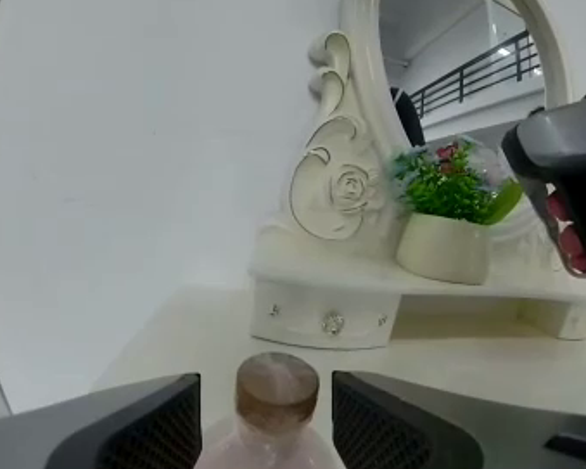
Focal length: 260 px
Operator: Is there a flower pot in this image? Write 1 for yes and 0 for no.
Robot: 1
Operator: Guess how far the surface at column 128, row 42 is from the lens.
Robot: It's roughly 34.4 centimetres from the lens.
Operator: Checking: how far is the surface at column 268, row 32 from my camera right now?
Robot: About 35.6 centimetres from the camera.
